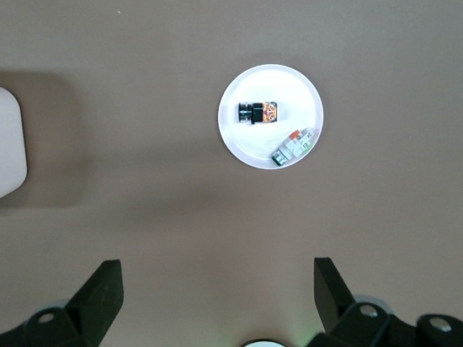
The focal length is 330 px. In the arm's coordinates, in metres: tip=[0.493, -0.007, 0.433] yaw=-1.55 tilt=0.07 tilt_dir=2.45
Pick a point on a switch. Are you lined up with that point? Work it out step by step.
Switch: at (259, 112)
Going straight down, the gripper lands at: (241, 139)
Error right in the image ~ 0.032 m
Error up in the image ~ 0.050 m
Image right, in the arm's axes = (cos(yaw), sin(yaw)) = (cos(-1.55), sin(-1.55)) = (0.021, -1.000)
Image up, in the arm's axes = (-sin(yaw), cos(yaw)) = (1.000, 0.021)
Move = error right * image right + error up * image up = 0.032 * (0.021, -1.000) + 0.050 * (1.000, 0.021) = (0.051, -0.031) m
Target = tip + move = (0.493, -0.007) + (0.051, -0.031) = (0.544, -0.038) m
Length of the move = sqrt(0.051**2 + (-0.031)**2) = 0.060 m
Lined up (within 0.02 m)? 0.060 >= 0.02, so no
